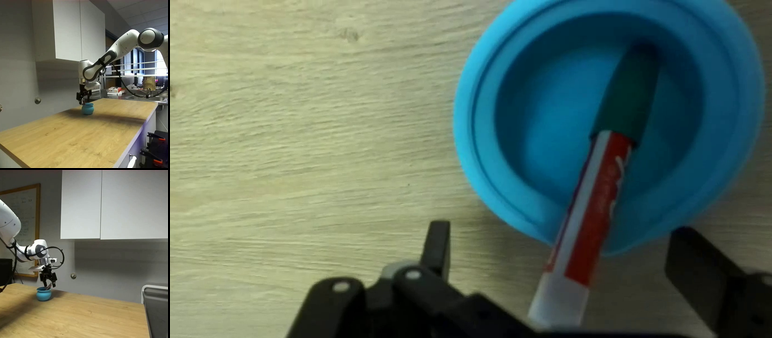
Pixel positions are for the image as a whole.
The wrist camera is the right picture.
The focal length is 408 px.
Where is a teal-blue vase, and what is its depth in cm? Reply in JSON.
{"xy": [474, 138], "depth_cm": 15.6}
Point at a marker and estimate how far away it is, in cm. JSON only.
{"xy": [594, 205], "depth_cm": 14.1}
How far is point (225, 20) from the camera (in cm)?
22.0
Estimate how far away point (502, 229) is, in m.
0.264
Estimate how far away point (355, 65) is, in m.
0.222
